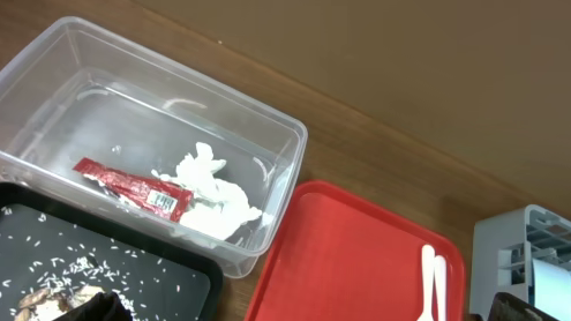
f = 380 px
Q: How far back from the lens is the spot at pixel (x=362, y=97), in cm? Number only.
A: 63.6
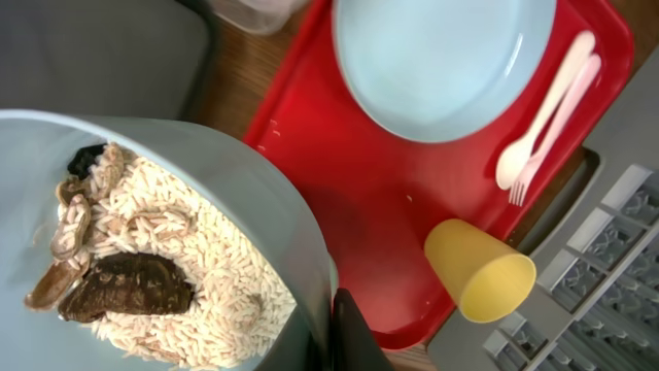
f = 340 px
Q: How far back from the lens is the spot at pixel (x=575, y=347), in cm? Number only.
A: 32.0
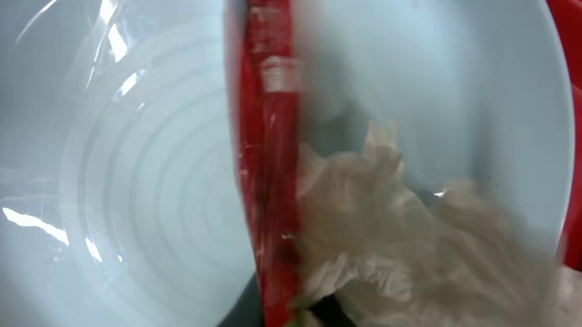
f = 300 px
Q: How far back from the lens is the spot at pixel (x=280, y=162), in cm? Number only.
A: 9.4
